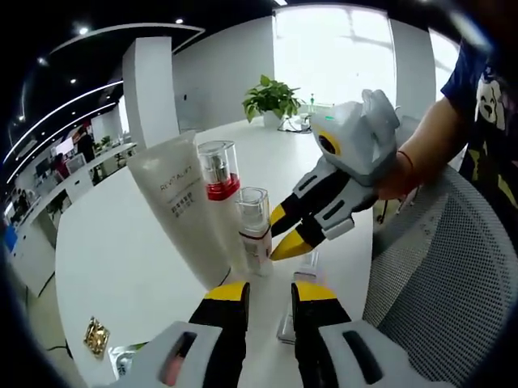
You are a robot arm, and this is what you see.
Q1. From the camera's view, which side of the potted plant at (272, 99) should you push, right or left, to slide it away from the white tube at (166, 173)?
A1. left

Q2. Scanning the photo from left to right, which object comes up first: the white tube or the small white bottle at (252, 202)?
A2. the white tube

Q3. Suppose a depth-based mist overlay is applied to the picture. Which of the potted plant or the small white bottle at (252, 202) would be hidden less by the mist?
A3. the small white bottle

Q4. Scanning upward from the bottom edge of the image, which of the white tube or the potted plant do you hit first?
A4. the white tube

